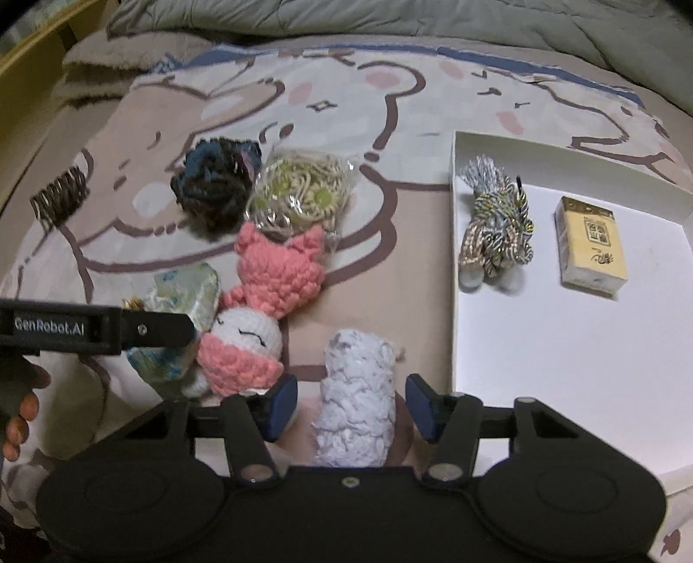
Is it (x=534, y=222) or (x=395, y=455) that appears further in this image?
(x=534, y=222)

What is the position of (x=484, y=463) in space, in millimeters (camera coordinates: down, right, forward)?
(96, 76, 162)

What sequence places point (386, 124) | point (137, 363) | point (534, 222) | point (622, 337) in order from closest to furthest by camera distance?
point (137, 363), point (622, 337), point (534, 222), point (386, 124)

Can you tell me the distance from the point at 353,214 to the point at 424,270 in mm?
75

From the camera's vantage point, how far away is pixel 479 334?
20.5 centimetres

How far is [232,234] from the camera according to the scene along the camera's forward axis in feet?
0.851

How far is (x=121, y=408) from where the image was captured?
0.200 meters

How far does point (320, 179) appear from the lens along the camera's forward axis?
239 mm

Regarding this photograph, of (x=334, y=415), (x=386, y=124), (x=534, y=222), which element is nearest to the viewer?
(x=334, y=415)

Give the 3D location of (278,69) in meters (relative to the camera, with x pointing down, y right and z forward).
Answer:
(-0.338, -0.111, 0.375)

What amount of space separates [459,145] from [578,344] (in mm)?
184

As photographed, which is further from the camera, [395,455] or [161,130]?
[161,130]

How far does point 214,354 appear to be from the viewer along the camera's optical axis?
6.57 inches

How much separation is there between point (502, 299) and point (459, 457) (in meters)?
0.178

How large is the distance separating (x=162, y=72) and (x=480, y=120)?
590 mm

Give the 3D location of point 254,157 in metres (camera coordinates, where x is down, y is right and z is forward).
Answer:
(-0.133, -0.093, 0.270)

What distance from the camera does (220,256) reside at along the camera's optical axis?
251mm

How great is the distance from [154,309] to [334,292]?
12.7 cm

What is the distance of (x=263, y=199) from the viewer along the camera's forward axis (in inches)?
9.02

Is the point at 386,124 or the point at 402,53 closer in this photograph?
the point at 386,124

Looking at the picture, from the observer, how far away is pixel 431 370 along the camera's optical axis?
19.9 centimetres

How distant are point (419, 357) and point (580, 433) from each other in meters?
0.142

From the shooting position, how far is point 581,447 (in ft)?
0.180
